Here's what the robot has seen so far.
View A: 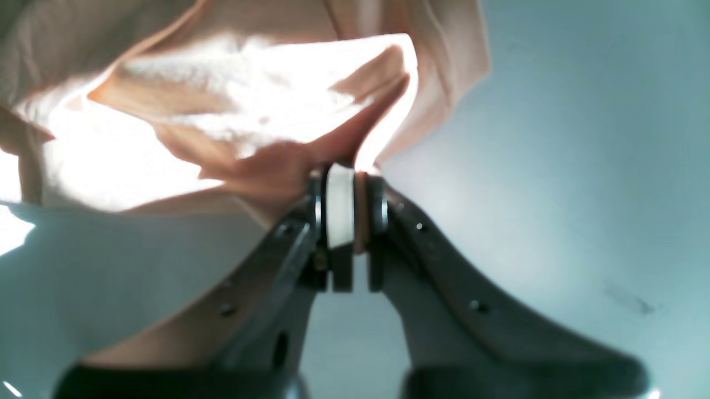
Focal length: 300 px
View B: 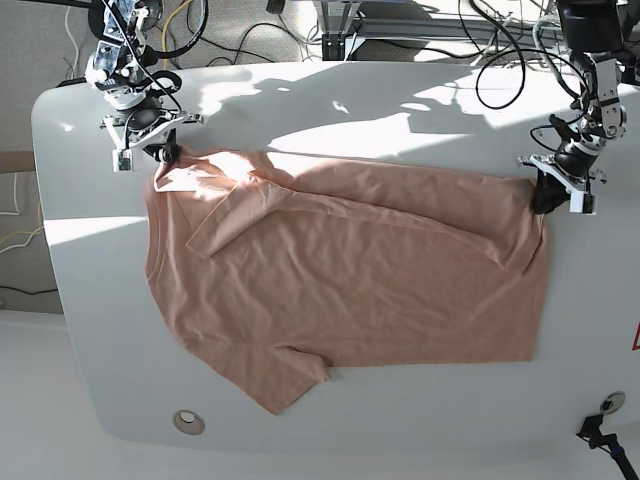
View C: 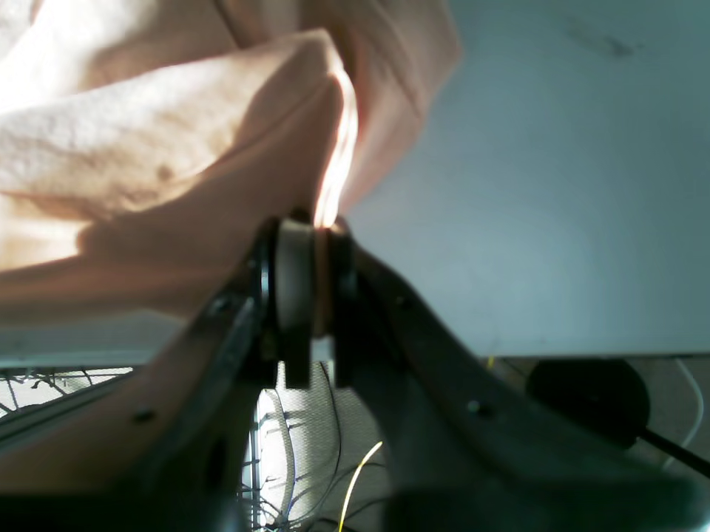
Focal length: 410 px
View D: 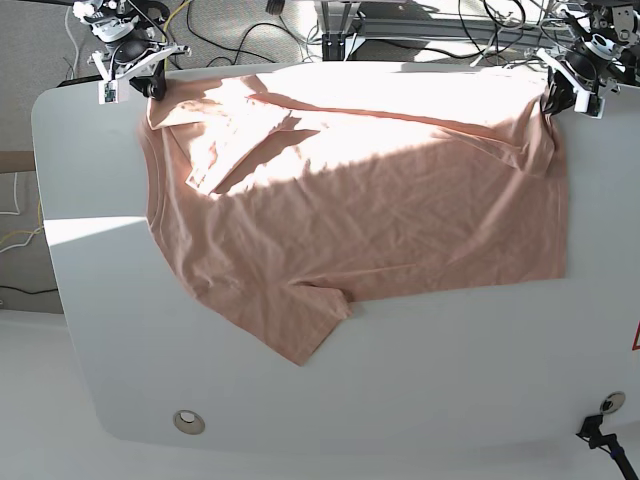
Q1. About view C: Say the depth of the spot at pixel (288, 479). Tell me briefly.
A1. Maybe 83.3cm.

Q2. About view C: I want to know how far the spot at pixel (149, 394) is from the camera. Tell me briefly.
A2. I'd estimate 5.9cm.

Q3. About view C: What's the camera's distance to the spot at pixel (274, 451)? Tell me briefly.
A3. I'd estimate 83.6cm.

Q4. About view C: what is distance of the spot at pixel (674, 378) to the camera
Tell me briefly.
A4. The depth is 84.9cm.

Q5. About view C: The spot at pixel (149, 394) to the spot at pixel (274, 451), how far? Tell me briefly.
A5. The distance is about 87.2cm.

